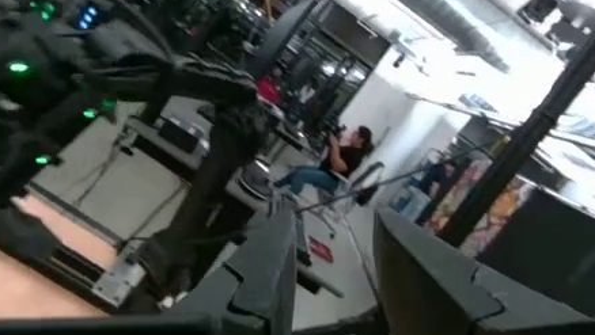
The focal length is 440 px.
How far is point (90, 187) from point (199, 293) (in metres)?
2.900

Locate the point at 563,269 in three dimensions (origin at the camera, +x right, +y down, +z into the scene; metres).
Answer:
(1.775, 0.679, 2.966)

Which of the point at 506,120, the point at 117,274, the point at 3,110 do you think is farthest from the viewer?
the point at 506,120

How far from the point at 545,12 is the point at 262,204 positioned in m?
3.546

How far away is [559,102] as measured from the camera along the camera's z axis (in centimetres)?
68.2

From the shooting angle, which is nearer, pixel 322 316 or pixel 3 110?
pixel 3 110

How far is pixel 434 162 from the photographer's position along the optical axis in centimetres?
500.1

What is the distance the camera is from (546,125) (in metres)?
0.690

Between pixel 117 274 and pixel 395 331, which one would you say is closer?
pixel 395 331

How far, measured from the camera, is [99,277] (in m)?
0.762

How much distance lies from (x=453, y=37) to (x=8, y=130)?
487.3 centimetres

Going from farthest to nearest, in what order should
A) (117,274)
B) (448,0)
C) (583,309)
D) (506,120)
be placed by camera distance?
(506,120) > (448,0) > (583,309) > (117,274)

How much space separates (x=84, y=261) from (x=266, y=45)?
0.745 meters

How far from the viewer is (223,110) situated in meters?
0.625

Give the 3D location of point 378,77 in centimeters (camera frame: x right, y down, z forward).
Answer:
(90.5, -100.9, 490.6)

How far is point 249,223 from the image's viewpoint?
49.39 inches

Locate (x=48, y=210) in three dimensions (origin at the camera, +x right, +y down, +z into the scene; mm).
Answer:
(-489, 85, 859)

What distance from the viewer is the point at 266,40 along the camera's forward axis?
126.4 centimetres

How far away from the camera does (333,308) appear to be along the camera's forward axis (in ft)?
11.675

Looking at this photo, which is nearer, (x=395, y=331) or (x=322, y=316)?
(x=395, y=331)

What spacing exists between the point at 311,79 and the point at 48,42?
460.6 cm

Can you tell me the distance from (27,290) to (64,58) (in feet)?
1.501

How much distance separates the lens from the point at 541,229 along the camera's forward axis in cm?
330.9
